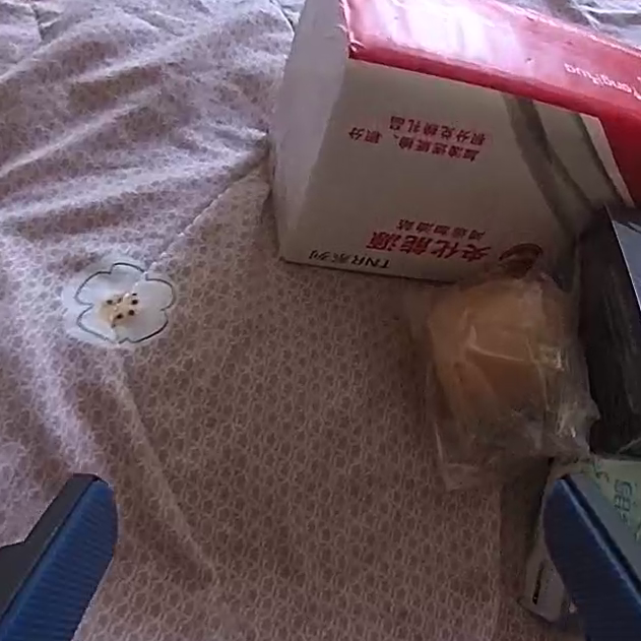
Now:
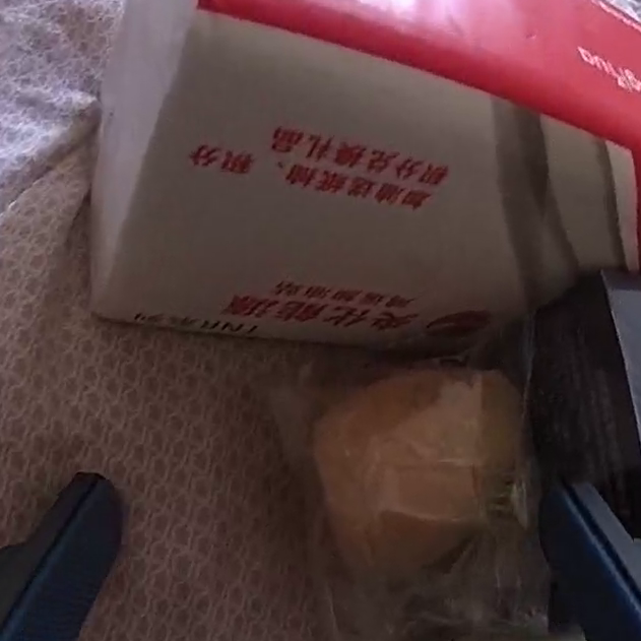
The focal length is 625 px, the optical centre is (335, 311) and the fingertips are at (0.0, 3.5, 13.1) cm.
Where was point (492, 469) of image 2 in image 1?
[543, 332]
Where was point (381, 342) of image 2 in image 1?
[472, 274]
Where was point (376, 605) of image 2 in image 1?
[470, 435]
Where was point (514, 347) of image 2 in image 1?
[562, 270]
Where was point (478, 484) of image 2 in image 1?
[534, 339]
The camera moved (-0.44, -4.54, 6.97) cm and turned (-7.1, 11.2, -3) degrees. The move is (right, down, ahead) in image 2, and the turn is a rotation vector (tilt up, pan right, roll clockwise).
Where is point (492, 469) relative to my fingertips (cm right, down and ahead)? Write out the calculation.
Match in image 1: (543, 332)
Lens distortion: small
Without the rotation = (543, 332) rotated by (7.1, -11.2, 3) degrees = (415, 262)
Disparity in y = 262 - 469 = -207 px
Pixels from centre = 262 - 311 = -49 px
Depth = (focal length × move down - pixels from centre × move ahead) / disparity = (625 × (-4.54) - (-49) × 6.97) / (-207) = (-2837.5 - (-341.53)) / (-207) = -2495.97 / (-207) = 12.1 cm
Right of the camera ≈ 3.2 cm
Down from the camera ≈ 3.2 cm
From the fingertips = (right, down, depth) - fingertips = (3.2, 3.2, 12.1) - (0.0, 3.5, 13.1) = (3.2, -0.3, -1.0) cm
Between the fingers? maybe
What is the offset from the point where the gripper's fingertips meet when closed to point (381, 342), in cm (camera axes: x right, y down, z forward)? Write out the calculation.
Match in image 1: (472, 274)
Lens distortion: small
Without the rotation = (472, 274) rotated by (7.1, -11.2, 3) degrees = (352, 201)
Disparity in y = 201 - 342 = -141 px
Pixels from centre = 201 - 311 = -110 px
Depth = (focal length × move down - pixels from centre × move ahead) / disparity = (625 × (-4.54) - (-110) × 6.97) / (-141) = (-2837.5 - (-766.7)) / (-141) = -2070.8 / (-141) = 14.7 cm
Right of the camera = (x - centre x) × depth / focal length = (381 - 335) × 14.7 / 625 = 1.1 cm
Down from the camera = (y - centre y) × depth / focal length = (342 - 311) × 14.7 / 625 = 0.7 cm
From the fingertips = (right, down, depth) - fingertips = (1.1, 0.7, 14.7) - (0.0, 3.5, 13.1) = (1.1, -2.8, 1.6) cm
Between the fingers? no
